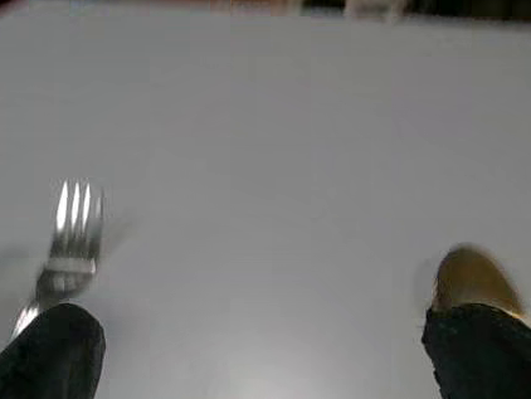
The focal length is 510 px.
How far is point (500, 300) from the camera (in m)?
0.224
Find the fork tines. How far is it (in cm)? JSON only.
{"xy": [73, 232], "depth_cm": 24.9}
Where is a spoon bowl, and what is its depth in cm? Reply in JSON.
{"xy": [472, 280], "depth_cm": 23.1}
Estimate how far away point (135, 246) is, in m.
0.254
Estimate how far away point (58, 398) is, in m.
0.081
